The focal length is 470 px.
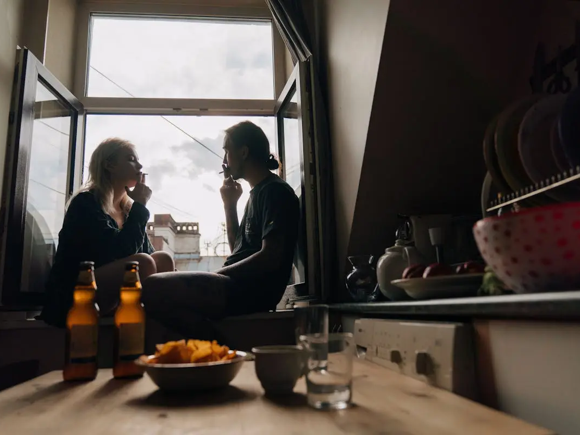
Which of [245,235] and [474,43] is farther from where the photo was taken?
[245,235]

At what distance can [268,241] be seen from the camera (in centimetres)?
183

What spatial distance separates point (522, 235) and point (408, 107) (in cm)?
96

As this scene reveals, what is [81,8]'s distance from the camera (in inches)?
110

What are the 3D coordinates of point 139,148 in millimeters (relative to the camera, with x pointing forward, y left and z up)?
(2660, 857, 394)

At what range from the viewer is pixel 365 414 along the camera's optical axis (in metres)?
0.58

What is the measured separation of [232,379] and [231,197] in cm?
170

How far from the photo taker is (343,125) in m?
1.92

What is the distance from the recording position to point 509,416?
1.75ft

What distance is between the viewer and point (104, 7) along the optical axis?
9.11 ft

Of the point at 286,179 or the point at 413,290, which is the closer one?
the point at 413,290

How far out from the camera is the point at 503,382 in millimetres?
692

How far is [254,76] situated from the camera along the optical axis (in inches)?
113

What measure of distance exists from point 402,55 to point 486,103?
12.6 inches

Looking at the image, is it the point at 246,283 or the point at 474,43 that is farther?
the point at 246,283

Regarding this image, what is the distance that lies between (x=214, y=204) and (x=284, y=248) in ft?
3.24

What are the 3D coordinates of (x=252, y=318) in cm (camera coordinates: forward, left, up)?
(207, 17, -45)

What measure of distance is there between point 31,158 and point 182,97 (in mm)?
956

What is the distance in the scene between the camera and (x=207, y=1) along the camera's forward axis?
284 cm

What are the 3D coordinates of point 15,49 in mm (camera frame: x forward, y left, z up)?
(2233, 1313, 805)

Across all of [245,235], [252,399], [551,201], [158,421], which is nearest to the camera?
[158,421]

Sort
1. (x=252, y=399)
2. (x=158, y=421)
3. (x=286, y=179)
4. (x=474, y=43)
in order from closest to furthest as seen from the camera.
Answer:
(x=158, y=421) < (x=252, y=399) < (x=474, y=43) < (x=286, y=179)

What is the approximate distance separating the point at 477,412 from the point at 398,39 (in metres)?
1.17
